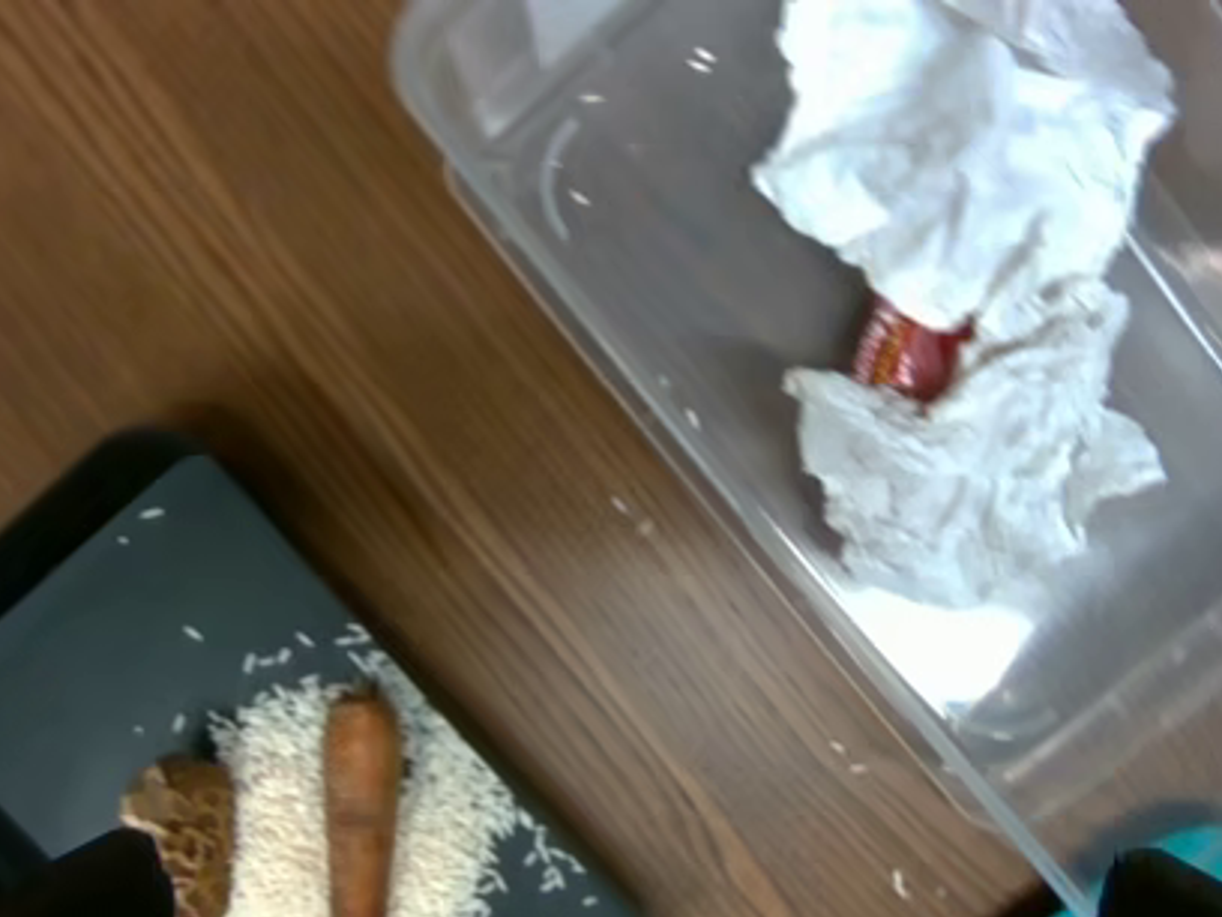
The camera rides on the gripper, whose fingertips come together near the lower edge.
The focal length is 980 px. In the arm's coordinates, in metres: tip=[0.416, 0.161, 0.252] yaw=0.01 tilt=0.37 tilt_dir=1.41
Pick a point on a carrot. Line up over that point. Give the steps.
Carrot: at (366, 729)
Going straight down, the gripper lands at: (585, 572)
Error right in the picture ≈ -0.074 m
Error up in the picture ≈ -0.050 m
Picture right, in the arm's axes = (cos(yaw), sin(yaw)) = (cos(0.01), sin(0.01)) = (1.000, 0.010)
Picture up, in the arm's axes = (-sin(yaw), cos(yaw)) = (-0.010, 1.000)
Move = error right × picture right + error up × picture up = -0.074 × (1.000, 0.010) + (-0.050) × (-0.010, 1.000) = (-0.073, -0.051) m
New position = tip + move = (0.416, 0.161) + (-0.073, -0.051) = (0.343, 0.110) m
Distance to move = √((-0.073)² + (-0.051)²) = 0.089 m
Already lined up (within 0.02 m)? 0.089 ≥ 0.02, so no
